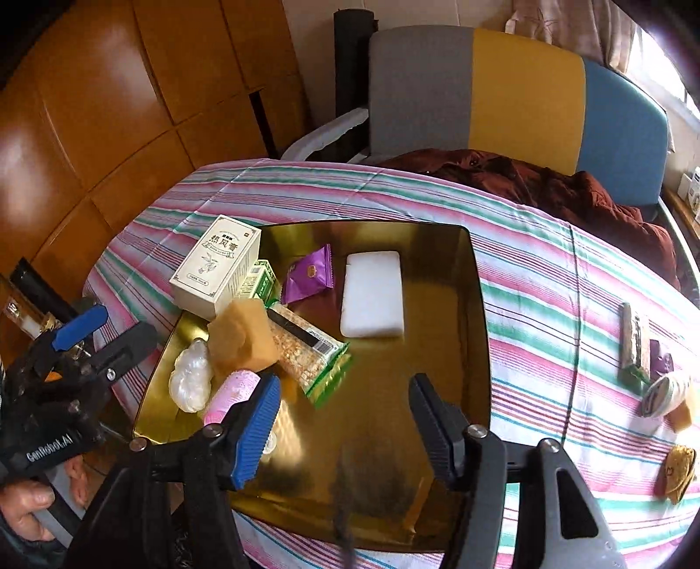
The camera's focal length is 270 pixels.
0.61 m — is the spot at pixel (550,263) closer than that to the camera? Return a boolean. True
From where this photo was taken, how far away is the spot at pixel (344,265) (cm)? Around 30.8 cm.
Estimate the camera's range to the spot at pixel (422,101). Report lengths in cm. Approximately 68.0 cm.
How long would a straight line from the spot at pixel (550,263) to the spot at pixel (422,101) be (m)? Around 0.752 m.
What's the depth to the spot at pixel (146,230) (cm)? I'd say 50.9 cm.
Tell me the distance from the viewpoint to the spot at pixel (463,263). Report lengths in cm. About 24.8 cm from the camera.
